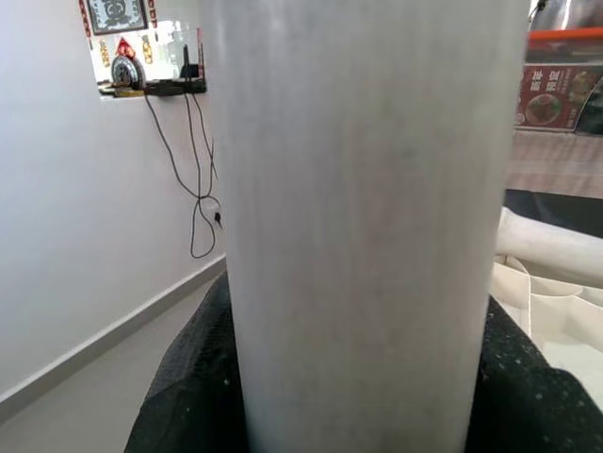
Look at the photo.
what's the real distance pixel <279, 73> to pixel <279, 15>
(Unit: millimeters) ~7 mm.
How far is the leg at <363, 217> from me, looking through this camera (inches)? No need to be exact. ~2 in.
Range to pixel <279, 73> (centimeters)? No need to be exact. ~5 cm.
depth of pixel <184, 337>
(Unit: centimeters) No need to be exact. ~7 cm.
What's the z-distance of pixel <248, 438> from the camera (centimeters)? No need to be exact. ~6 cm.
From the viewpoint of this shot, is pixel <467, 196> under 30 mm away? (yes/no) No.
